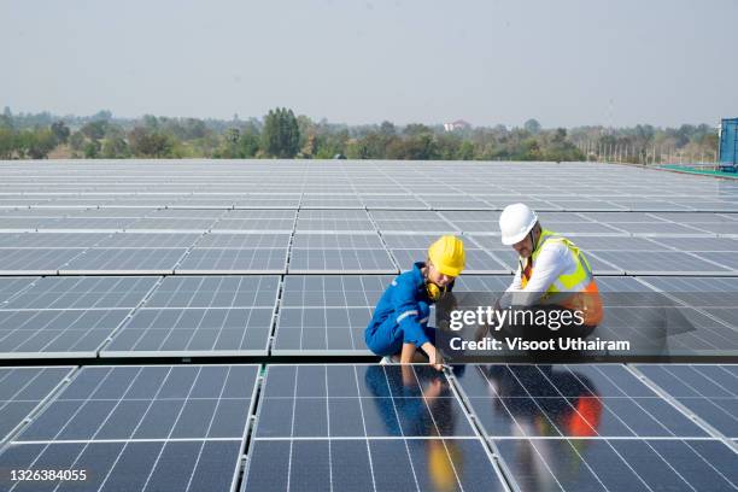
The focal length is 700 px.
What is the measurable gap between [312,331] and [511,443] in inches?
136

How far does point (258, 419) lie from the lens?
5.74 m

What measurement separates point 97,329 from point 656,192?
2221 cm

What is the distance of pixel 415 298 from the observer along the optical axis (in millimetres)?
7102

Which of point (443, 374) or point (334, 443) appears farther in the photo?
point (443, 374)

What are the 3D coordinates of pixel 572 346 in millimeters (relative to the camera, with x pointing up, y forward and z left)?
(-1082, 7516, -2184)

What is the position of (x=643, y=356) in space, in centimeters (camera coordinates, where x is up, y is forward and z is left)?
(-118, 750, -294)

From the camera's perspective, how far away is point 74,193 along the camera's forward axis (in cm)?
2334

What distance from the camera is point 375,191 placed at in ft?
82.3

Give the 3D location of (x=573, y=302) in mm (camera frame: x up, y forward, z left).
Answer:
(-590, 7363, -2152)

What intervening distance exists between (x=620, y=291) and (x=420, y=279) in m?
4.77

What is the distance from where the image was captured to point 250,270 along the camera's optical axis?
452 inches

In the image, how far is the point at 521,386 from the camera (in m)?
6.50

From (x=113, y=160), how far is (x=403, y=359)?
38957 mm

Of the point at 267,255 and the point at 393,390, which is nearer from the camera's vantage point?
the point at 393,390

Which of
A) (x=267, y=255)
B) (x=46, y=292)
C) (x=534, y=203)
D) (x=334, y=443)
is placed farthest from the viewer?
(x=534, y=203)

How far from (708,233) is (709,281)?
221 inches

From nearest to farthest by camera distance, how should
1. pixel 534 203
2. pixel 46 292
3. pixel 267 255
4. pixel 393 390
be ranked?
pixel 393 390 < pixel 46 292 < pixel 267 255 < pixel 534 203

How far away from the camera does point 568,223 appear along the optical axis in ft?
57.3

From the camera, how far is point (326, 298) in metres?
9.83

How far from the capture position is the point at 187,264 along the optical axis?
12.0 metres

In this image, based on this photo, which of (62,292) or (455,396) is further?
(62,292)

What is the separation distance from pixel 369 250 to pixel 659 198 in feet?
46.3
